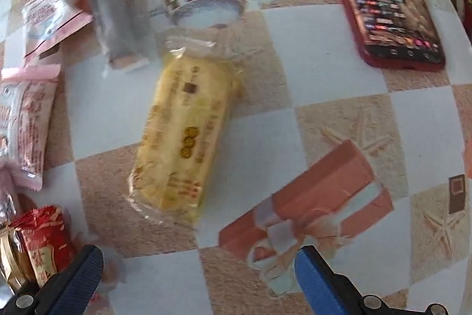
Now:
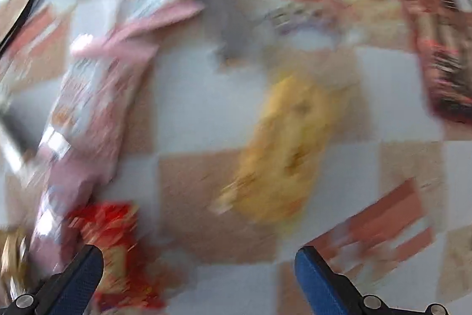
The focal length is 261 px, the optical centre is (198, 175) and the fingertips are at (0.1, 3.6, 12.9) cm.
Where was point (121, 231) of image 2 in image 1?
[47, 234]
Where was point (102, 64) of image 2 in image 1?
[20, 88]
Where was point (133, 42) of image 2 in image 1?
[43, 62]
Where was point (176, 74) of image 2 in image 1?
[85, 82]
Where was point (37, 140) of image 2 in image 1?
out of view
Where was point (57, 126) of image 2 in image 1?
out of view
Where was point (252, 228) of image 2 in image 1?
[165, 217]
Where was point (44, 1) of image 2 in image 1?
out of view
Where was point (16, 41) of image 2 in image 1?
out of view
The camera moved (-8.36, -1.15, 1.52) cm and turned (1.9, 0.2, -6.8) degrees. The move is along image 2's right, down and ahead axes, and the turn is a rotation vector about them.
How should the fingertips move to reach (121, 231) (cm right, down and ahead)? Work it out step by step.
Same point in image 1: (47, 234)
Lens distortion: too large to triangulate
Depth: about 14.2 cm
Right of the camera: about -4.4 cm
Down from the camera: about 3.2 cm
Offset = (right, down, depth) - fingertips = (-4.4, 3.2, 14.2) - (0.1, 3.6, 12.9) = (-4.5, -0.4, 1.3) cm
Is that point where the fingertips would close? maybe
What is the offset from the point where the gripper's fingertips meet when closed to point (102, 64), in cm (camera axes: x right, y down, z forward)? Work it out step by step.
Same point in image 1: (20, 88)
Lens distortion: too large to triangulate
Depth: about 14.8 cm
Right of the camera: about -6.1 cm
Down from the camera: about -7.2 cm
Offset = (right, down, depth) - fingertips = (-6.1, -7.2, 14.8) - (0.1, 3.6, 12.9) = (-6.2, -10.8, 1.9) cm
Is that point where the fingertips would close? no
